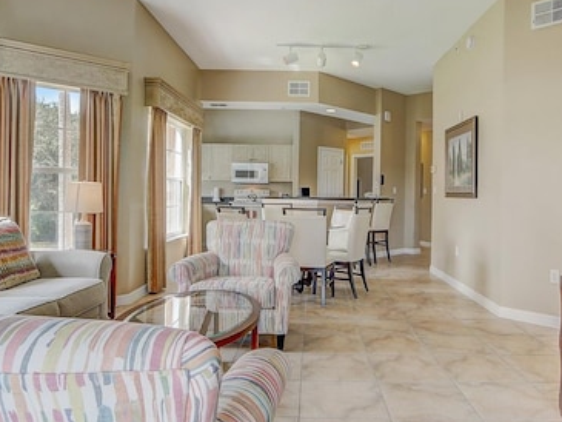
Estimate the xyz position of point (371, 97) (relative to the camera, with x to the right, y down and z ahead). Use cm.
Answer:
(164, -203, 752)

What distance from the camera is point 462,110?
481 centimetres

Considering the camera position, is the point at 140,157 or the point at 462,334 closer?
the point at 462,334

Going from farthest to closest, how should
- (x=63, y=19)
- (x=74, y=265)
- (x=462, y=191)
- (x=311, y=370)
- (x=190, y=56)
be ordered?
(x=190, y=56), (x=462, y=191), (x=63, y=19), (x=74, y=265), (x=311, y=370)

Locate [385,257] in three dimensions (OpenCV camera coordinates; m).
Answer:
(1.84, 0.80, 7.41)

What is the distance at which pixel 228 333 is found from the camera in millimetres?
2105

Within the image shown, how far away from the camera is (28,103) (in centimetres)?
376

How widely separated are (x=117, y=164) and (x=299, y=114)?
13.4 ft

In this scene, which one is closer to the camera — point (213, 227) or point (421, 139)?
point (213, 227)

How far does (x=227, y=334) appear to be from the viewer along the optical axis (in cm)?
209

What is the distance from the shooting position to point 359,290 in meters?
4.96

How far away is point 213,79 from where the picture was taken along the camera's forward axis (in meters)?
6.77

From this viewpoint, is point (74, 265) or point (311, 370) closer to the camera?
point (311, 370)

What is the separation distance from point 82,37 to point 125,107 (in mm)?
690

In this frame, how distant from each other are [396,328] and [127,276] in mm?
2596

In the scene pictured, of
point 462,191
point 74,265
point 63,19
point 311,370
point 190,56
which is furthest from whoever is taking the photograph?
point 190,56

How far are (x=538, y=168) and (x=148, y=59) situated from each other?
3965 mm

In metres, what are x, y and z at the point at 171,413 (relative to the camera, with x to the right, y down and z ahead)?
(-0.18, 0.35, 0.78)

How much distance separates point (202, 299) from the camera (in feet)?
9.04

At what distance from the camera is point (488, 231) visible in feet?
13.4

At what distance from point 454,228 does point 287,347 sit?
2869 millimetres

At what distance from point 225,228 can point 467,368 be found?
205cm

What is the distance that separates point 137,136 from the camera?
445 cm
